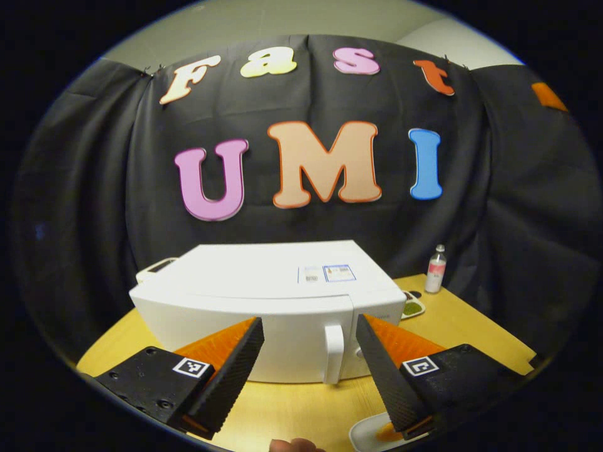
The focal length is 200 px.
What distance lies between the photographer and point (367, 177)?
23.32 inches

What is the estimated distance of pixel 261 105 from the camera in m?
0.557

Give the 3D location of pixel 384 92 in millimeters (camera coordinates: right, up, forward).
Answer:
(298, 559, 536)

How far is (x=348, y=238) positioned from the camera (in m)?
0.642

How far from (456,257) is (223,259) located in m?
0.873

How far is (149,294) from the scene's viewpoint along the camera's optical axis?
0.695ft

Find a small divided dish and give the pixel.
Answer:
(410, 307)

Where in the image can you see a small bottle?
(436, 270)

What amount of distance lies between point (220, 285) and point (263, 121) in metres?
0.570

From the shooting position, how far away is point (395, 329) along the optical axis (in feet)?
0.348

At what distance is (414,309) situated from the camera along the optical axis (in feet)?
1.534

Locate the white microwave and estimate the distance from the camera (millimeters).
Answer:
(256, 301), 220 millimeters

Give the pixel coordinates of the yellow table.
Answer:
(294, 408)

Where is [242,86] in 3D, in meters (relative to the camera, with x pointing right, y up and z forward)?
(-0.222, 0.591, 0.552)

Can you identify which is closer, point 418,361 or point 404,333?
point 418,361

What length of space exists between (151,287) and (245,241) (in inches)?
16.36

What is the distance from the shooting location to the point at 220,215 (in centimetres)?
63.9

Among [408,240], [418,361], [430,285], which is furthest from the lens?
[408,240]

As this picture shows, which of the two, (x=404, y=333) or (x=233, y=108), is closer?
(x=404, y=333)

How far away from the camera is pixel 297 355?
8.59 inches

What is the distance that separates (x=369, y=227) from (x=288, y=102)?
1.815 feet
